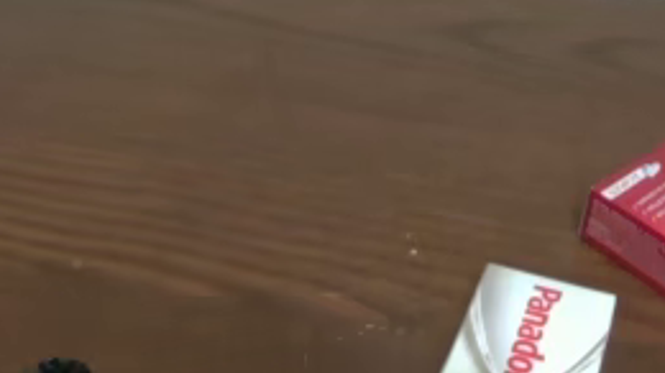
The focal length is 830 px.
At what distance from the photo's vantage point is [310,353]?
317mm

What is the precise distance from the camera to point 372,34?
1.680 feet

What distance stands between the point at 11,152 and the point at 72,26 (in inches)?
4.89

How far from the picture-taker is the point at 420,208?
38.3cm

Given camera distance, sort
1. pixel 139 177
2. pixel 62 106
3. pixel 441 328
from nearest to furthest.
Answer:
pixel 441 328 → pixel 139 177 → pixel 62 106

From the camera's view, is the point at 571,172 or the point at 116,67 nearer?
the point at 571,172

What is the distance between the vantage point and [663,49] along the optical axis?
1.660ft

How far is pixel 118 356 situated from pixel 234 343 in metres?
0.040

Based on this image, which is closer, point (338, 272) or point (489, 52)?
point (338, 272)

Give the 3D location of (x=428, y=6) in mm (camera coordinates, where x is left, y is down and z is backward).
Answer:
(-65, -121, -547)

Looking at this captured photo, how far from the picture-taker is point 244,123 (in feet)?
1.425

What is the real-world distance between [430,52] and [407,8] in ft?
0.195

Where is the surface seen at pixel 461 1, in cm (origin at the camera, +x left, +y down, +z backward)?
(-8.8, -12.6, -55.1)

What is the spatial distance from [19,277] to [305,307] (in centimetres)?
11.2

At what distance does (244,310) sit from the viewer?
0.335 m

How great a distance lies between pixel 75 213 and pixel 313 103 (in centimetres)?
13.3

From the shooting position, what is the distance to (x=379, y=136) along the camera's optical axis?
42.7 cm

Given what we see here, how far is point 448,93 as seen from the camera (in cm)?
45.9

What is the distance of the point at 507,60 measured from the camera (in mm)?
493

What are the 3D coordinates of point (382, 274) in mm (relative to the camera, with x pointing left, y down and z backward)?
(-22, 36, -349)

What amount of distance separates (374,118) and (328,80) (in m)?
0.045

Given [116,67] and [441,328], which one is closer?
[441,328]

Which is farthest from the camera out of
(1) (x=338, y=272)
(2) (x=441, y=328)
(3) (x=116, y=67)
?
(3) (x=116, y=67)
